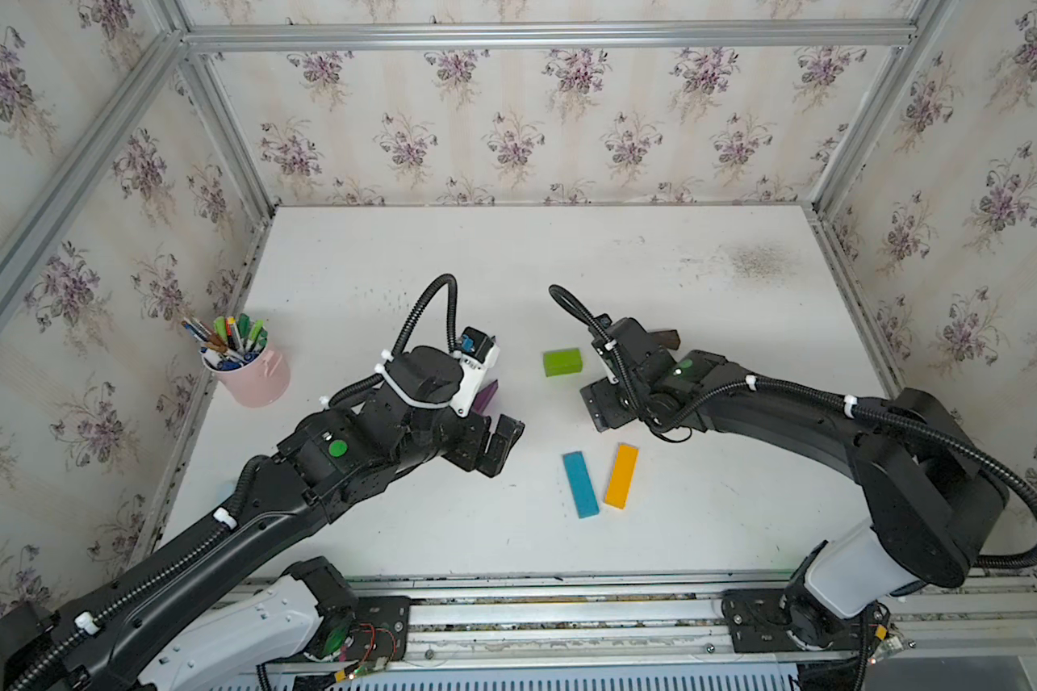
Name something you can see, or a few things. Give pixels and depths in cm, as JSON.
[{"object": "yellow long block", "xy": [620, 478], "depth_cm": 87.5}, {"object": "pink pen cup", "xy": [262, 381], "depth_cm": 88.1}, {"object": "teal long block", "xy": [575, 466], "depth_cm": 87.3}, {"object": "colourful pens bundle", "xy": [236, 342], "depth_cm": 90.1}, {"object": "aluminium base rail", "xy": [611, 644], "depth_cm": 73.7}]
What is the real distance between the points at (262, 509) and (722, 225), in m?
1.012
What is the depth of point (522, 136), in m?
1.150
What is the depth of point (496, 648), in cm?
73.4
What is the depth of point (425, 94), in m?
1.067
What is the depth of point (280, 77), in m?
1.030
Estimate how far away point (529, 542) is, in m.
0.814
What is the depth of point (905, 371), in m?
1.037
